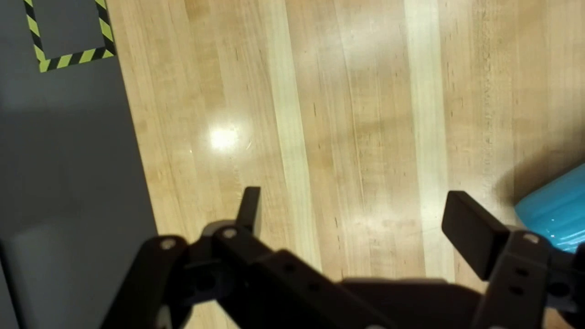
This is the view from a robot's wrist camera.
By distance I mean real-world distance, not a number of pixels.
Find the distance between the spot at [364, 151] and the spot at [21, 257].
251.6 cm

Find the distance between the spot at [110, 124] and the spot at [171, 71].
148.7 cm

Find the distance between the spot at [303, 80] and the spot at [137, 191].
158.5 cm

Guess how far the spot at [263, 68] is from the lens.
34.2 cm

